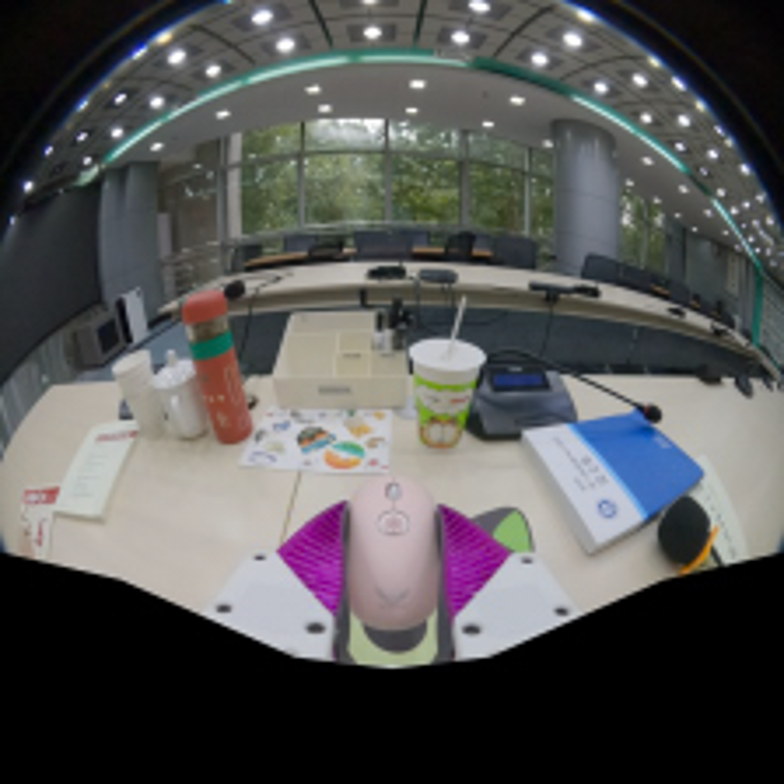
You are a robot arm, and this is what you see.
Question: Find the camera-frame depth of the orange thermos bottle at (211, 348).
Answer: 34.1 cm or so.

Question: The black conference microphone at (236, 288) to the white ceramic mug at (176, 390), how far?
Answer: I get 18.0 cm.

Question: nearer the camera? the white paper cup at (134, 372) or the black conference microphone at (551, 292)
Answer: The white paper cup is closer.

